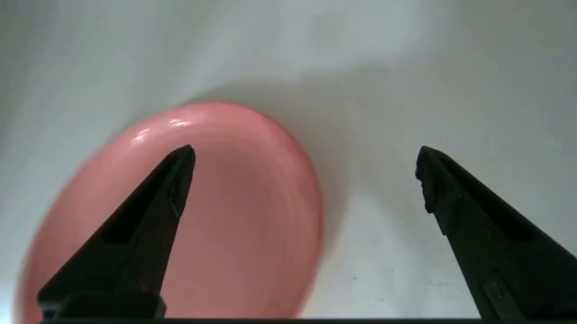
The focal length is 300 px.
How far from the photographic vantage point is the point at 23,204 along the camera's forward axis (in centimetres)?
22.0

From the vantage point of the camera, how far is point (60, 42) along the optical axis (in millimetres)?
307

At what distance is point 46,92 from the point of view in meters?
0.274

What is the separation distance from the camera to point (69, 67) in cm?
28.4

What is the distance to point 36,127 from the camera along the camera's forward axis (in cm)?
25.4

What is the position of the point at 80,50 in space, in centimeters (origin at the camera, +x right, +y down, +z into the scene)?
(-20.8, -11.3, 29.2)

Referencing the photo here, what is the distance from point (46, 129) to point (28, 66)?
10.9cm

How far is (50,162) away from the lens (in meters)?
0.232

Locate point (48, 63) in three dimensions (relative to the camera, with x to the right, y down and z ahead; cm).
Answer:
(-24.2, -10.1, 29.5)

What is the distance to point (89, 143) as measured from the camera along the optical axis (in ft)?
0.777

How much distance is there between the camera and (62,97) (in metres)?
0.265

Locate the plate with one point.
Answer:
[225, 224]
